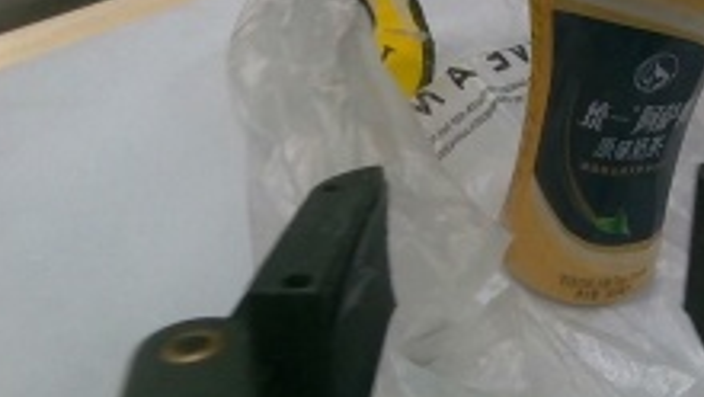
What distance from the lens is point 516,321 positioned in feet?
0.78

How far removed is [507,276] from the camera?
0.25 meters

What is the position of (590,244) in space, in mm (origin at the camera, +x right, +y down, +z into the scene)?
(78, 15, 219)

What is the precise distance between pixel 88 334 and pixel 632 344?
18.4cm

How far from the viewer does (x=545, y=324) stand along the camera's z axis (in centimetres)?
23.6

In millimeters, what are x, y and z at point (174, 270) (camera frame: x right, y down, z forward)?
(-63, 26, 270)

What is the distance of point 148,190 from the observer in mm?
303

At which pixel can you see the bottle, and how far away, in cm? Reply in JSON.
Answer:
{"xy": [625, 65], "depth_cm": 17.6}

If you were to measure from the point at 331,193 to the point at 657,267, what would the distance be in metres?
0.20

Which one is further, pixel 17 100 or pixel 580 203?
pixel 17 100

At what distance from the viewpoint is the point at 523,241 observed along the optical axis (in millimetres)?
236

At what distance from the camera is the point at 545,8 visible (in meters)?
0.18

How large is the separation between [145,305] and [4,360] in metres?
0.04

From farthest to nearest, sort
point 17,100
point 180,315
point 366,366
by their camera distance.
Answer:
point 17,100 → point 180,315 → point 366,366

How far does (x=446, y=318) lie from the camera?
0.755ft

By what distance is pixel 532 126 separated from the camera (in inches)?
8.37

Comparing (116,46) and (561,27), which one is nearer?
(561,27)

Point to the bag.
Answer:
[324,113]

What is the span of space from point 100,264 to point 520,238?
0.15 meters
